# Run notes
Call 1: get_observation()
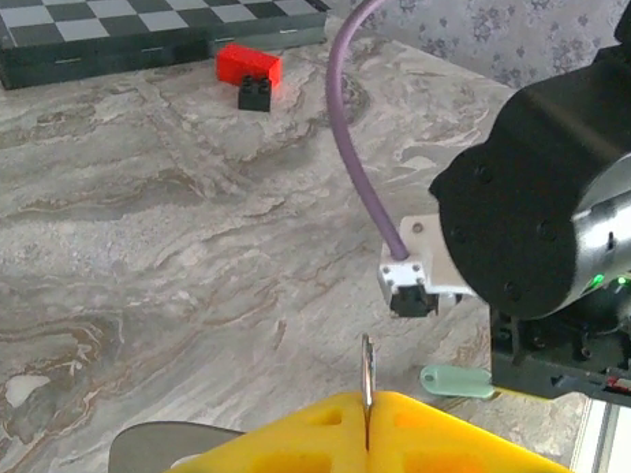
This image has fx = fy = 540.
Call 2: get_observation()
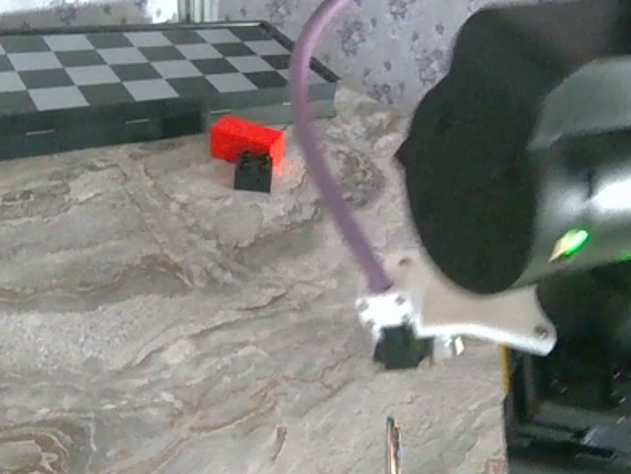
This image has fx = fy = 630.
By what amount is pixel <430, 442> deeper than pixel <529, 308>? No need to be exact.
Close to 13 cm.
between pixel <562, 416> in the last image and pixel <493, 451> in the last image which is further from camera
It would be pixel <493, 451> in the last image.
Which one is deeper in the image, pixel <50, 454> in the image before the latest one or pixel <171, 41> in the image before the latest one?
It's pixel <171, 41> in the image before the latest one.
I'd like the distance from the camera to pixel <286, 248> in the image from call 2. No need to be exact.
It's about 50 cm away.
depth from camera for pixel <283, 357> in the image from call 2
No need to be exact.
41 cm from the camera.
